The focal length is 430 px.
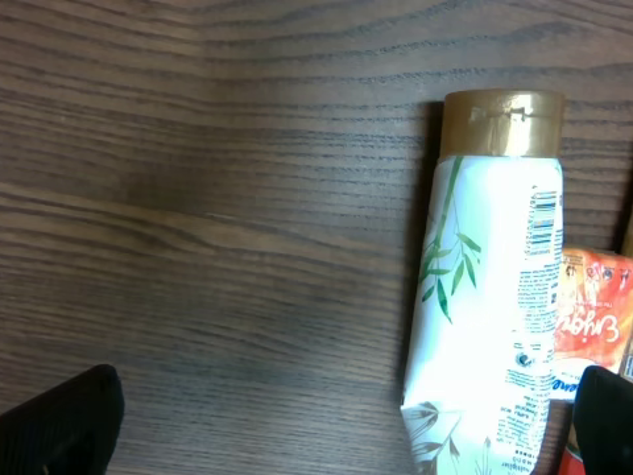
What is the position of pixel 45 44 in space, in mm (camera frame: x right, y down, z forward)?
(-116, -83, 190)

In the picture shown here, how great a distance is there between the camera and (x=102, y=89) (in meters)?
0.193

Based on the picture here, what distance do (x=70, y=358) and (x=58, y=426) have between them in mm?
163

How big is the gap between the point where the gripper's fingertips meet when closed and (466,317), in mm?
99

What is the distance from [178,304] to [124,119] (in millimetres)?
89

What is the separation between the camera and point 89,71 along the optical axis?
19.2cm

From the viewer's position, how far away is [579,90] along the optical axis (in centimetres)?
19.9

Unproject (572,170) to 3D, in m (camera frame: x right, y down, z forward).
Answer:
(0.129, -0.033, 0.206)

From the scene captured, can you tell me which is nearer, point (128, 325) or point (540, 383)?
point (540, 383)

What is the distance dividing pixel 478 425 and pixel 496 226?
0.291ft

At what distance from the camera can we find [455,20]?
19.2cm

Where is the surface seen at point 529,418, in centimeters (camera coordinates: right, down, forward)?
(9.3, 8.0, 18.1)

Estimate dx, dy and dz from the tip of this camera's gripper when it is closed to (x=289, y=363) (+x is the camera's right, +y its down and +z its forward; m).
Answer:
(-0.019, 0.030, 0.125)

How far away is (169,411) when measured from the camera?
0.223 meters

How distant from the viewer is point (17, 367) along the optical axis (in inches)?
8.49

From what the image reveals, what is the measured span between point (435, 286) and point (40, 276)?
183mm

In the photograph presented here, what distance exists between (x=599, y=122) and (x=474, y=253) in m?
0.105

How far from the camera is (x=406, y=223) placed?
0.208 m

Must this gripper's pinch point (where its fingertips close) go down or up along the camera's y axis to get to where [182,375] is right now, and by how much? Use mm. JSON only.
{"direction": "down", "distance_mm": 35}

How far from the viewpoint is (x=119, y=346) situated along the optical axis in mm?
215

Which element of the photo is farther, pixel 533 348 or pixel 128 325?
pixel 128 325

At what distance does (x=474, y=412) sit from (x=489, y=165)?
0.349 ft

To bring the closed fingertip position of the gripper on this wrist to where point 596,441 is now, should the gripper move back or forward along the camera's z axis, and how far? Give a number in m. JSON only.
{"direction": "back", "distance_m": 0.018}

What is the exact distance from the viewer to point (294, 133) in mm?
199
